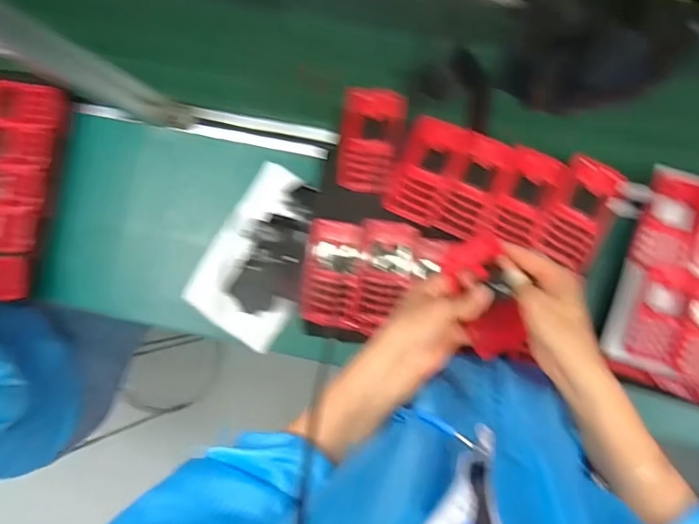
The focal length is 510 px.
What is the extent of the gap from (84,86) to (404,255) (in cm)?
48.6

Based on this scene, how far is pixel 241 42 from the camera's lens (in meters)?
0.943

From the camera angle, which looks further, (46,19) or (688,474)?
(688,474)

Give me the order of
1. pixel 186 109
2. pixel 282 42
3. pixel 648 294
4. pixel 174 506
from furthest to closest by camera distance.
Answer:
pixel 282 42 → pixel 186 109 → pixel 648 294 → pixel 174 506

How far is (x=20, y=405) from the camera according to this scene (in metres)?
0.870

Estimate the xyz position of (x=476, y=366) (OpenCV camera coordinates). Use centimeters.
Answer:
(13.6, 10.9, 52.6)

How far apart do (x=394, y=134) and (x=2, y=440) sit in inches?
30.46

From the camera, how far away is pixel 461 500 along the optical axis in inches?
11.60

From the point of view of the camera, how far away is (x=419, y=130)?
60.8 centimetres

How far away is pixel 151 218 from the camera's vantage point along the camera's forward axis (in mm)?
858

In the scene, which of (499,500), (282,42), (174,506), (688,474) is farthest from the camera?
(688,474)

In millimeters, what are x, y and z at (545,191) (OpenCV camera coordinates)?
(236, -85, 578)

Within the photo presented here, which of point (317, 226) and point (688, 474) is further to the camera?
point (688, 474)

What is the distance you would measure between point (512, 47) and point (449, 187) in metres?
0.290

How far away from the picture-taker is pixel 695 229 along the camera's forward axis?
59.2 centimetres

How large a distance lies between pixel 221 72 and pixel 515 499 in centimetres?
86.9

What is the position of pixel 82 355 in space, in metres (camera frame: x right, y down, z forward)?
(-0.498, 0.175, 1.049)

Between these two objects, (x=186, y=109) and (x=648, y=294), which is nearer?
(x=648, y=294)

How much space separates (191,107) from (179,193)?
5.49 inches

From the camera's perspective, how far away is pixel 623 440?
1.317 ft

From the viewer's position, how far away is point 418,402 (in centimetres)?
45.3

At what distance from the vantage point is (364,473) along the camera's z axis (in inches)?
14.37

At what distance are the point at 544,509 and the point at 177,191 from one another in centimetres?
73.6
